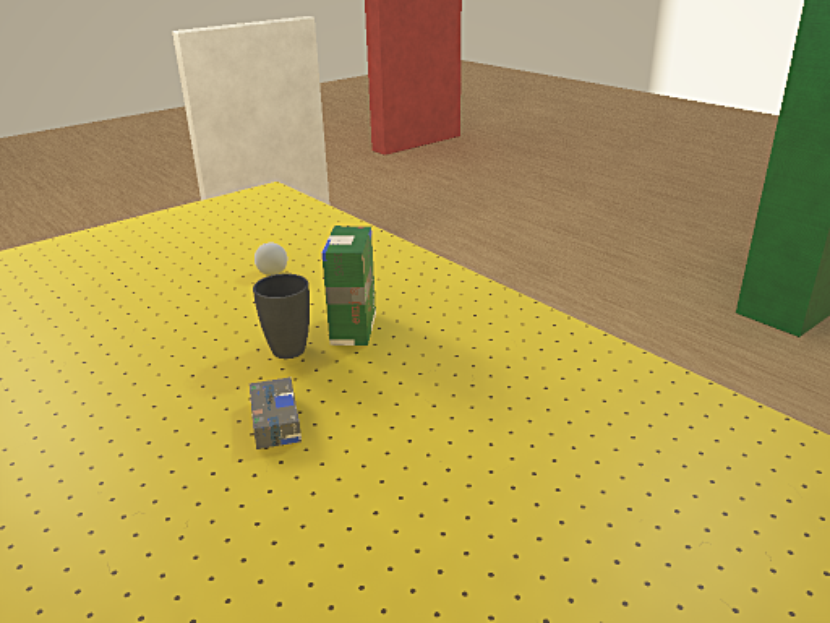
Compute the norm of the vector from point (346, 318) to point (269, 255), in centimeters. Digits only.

20.3

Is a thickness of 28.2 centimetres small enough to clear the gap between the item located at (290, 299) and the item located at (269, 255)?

nope

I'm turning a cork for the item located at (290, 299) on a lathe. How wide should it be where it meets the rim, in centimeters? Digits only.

5.2

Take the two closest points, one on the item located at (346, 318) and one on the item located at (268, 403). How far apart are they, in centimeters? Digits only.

9.9

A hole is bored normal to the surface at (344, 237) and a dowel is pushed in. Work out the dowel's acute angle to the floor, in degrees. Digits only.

90

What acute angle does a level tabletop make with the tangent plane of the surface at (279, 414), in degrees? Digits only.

0

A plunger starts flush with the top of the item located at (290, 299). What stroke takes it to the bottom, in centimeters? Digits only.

7.6

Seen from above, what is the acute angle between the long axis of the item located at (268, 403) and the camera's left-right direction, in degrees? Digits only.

76

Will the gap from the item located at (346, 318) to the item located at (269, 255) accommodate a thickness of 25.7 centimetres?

nope

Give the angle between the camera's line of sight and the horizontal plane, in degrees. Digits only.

29

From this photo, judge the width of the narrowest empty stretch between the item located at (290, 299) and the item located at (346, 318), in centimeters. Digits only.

1.6

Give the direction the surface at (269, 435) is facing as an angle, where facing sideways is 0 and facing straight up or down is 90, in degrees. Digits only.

1

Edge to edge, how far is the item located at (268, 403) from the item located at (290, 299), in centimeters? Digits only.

6.4

